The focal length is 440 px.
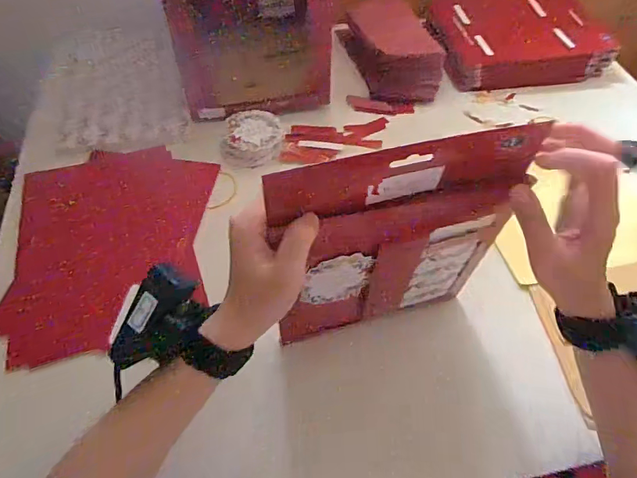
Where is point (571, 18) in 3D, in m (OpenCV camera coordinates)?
(0.433, -0.377, 0.745)

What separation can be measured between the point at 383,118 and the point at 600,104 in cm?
34.5

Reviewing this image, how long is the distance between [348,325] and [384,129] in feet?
1.033

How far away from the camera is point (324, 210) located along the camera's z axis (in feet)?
0.948

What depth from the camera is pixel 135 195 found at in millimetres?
476

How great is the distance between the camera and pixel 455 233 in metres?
0.342

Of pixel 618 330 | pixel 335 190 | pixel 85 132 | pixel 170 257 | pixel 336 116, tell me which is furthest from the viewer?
pixel 336 116

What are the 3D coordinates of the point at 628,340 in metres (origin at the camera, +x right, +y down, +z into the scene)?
(0.227, 0.074, 0.319)

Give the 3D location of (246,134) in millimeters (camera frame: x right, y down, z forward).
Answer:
(-93, -136, 564)

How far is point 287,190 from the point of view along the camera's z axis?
0.276 meters

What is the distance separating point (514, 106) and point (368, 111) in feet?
0.761

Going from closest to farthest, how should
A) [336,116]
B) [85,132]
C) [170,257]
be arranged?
1. [170,257]
2. [85,132]
3. [336,116]

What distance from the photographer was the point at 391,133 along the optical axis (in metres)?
0.616

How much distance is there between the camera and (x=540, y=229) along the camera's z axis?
310 mm

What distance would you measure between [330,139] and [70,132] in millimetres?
342

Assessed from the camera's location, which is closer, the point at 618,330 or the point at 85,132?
the point at 618,330

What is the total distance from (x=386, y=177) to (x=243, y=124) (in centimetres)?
33.8

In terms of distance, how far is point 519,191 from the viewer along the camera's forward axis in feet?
1.001

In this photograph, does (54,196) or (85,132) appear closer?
(54,196)

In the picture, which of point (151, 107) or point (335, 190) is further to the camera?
point (151, 107)

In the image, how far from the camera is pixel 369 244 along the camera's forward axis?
0.327 meters

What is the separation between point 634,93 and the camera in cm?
68.7

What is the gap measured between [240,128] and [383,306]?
0.994ft
